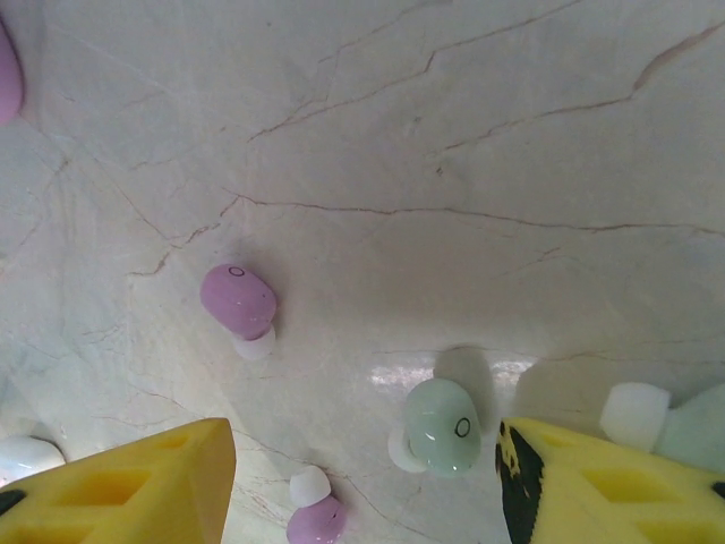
Does nudging the mint-green earbud at column 442, row 433 on its right side, as the camera sees it, move it closer or farther, relative to the lilac earbud at column 240, row 300?
a. farther b. closer
-> b
Interpolating halfway from the mint-green earbud at column 442, row 433 toward the lilac earbud at column 240, row 300, is the new point to the right or left of where you started?
a. left b. right
-> a
If a loop walks image rows from top to bottom, which of the mint-green earbud at column 442, row 433 or the lilac earbud at column 240, row 300 does it hit last?
a. the lilac earbud b. the mint-green earbud
-> b
